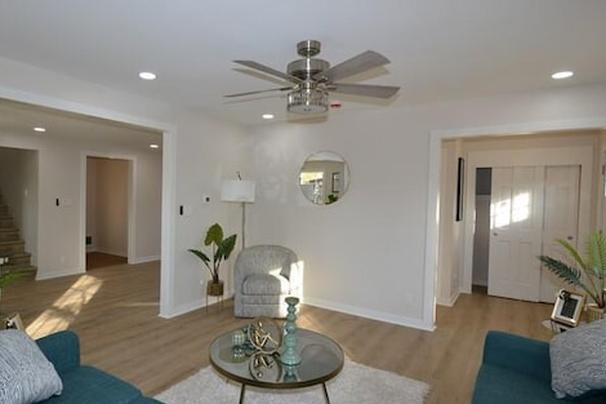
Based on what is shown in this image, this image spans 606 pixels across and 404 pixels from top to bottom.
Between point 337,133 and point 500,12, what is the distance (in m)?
2.85

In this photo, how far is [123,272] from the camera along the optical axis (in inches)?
258

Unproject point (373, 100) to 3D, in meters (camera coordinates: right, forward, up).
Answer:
(0.73, 4.18, 1.09)

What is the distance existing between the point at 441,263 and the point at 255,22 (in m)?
4.29

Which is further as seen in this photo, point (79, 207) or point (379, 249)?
point (79, 207)

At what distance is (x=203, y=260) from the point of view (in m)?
4.67

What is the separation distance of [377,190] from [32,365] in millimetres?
3873

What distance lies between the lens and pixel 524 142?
19.2ft

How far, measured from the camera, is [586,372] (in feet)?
6.72

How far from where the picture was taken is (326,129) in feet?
16.5

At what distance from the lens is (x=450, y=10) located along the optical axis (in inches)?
85.6

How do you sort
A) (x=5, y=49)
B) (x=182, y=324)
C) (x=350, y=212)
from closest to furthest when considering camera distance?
(x=5, y=49) < (x=182, y=324) < (x=350, y=212)

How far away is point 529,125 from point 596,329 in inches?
89.4

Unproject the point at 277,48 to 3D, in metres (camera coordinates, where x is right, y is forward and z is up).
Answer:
(-0.18, 2.63, 1.07)

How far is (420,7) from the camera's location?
2.12 metres

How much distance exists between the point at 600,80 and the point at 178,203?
426 centimetres

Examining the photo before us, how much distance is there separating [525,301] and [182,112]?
17.8 feet

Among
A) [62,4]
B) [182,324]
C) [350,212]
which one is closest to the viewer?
[62,4]

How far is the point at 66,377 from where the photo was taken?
1.91m

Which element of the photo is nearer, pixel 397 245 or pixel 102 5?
pixel 102 5

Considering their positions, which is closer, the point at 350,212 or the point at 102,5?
the point at 102,5

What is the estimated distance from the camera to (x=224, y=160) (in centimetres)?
520

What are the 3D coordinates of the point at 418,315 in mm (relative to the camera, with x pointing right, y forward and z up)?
(1277, 4471, -1281)
